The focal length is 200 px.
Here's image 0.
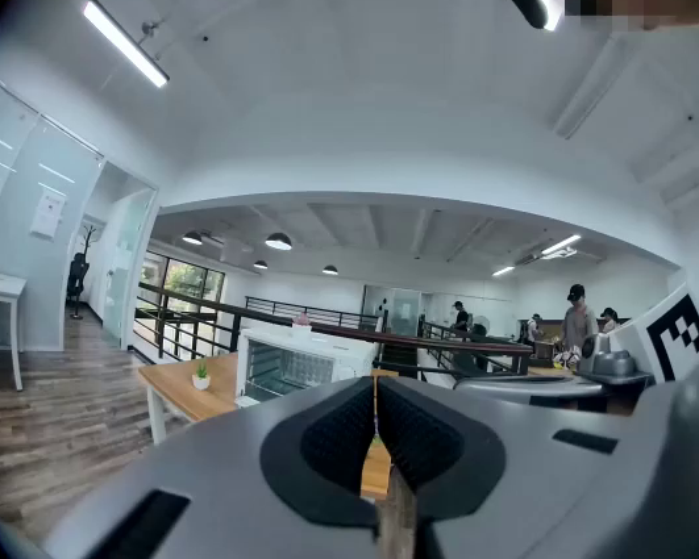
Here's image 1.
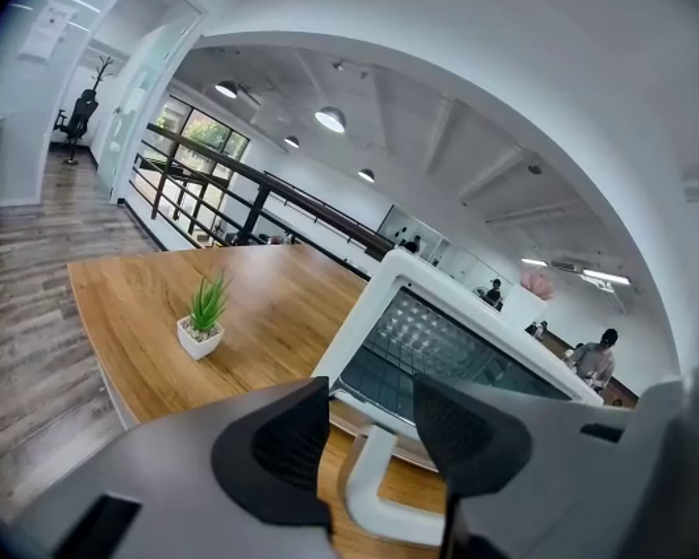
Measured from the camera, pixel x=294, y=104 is 3.7 m away.
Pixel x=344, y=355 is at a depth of 0.2 m.
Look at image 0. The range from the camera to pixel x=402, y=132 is 1.6 m.
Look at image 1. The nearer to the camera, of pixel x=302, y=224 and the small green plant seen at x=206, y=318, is the small green plant seen at x=206, y=318.
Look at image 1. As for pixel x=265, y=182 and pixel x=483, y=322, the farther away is pixel x=265, y=182.
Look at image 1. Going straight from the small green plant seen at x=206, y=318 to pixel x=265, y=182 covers 1.2 m.
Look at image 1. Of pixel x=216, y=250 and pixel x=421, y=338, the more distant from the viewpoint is pixel x=216, y=250.
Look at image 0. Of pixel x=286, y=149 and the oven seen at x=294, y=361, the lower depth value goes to the oven seen at x=294, y=361.
